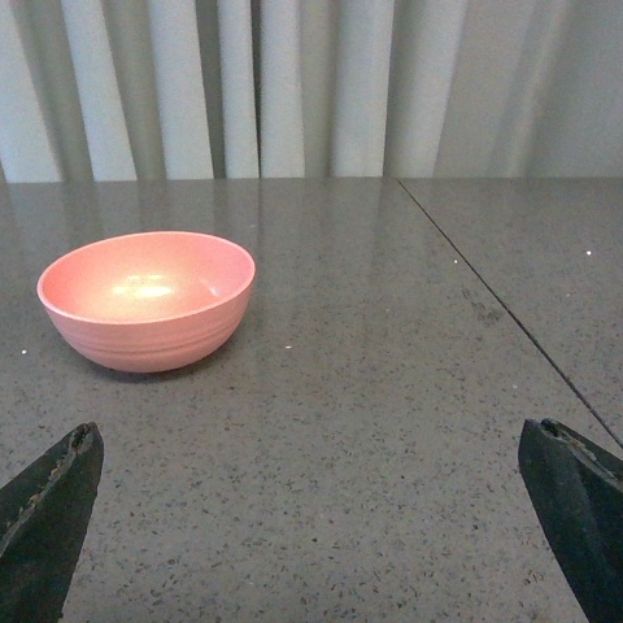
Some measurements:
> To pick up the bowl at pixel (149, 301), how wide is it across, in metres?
0.120 m
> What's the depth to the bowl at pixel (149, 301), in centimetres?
40.2 cm
